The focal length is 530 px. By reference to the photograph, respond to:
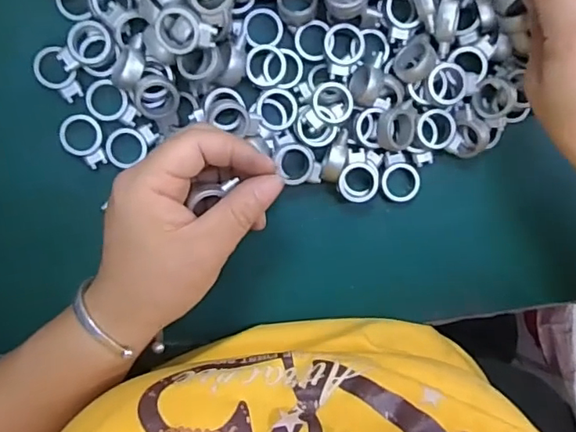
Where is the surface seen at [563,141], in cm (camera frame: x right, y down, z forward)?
(14.3, -3.9, 27.5)

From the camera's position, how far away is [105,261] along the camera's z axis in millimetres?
262

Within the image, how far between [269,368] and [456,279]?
16.7cm

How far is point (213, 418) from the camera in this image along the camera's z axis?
248mm

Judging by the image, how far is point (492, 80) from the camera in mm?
340

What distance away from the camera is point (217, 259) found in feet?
0.871

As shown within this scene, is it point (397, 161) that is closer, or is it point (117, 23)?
point (117, 23)

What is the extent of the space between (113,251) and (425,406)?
164 mm

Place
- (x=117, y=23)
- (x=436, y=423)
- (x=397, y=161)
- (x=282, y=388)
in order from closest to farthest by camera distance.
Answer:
(x=436, y=423)
(x=282, y=388)
(x=117, y=23)
(x=397, y=161)

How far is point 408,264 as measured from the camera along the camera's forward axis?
372 mm

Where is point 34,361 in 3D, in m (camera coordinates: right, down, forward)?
(-0.132, 0.076, 0.278)

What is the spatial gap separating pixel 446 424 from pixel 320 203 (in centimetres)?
16.3

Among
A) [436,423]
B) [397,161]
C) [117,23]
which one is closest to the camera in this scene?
[436,423]

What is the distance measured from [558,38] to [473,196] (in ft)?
0.425

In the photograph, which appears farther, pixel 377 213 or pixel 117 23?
pixel 377 213

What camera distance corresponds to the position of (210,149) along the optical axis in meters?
0.258

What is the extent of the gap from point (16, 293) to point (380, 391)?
29.4 cm

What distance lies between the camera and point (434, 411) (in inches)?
9.57

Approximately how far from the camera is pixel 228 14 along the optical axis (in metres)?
0.330

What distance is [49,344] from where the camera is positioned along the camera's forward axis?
0.911 ft

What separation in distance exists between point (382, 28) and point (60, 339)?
26.2cm

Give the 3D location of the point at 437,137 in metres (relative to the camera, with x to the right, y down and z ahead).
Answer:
(0.099, -0.052, 0.349)
